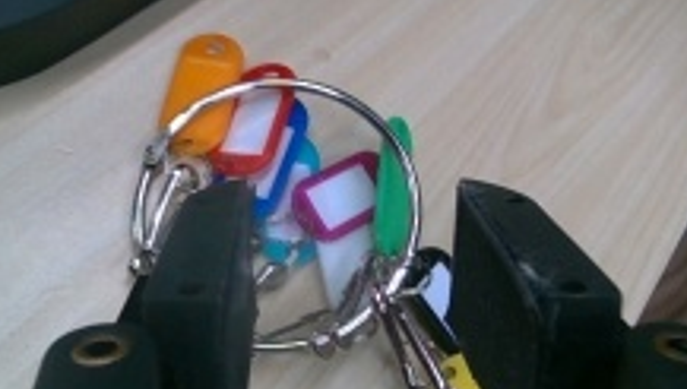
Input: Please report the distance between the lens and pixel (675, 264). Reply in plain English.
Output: The estimated depth of pixel (675, 264) from the camera is 36.4cm.
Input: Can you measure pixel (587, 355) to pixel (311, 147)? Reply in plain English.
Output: The distance from pixel (587, 355) to pixel (311, 147) is 16.2cm.
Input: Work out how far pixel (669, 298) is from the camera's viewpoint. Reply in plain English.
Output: The camera is separated from pixel (669, 298) by 34.7cm.
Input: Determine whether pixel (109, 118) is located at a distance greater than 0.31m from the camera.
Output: no
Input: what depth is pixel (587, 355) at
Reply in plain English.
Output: The range from the camera to pixel (587, 355) is 7.6cm.
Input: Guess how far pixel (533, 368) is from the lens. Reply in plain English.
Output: Looking through the camera, pixel (533, 368) is about 7.7cm away.
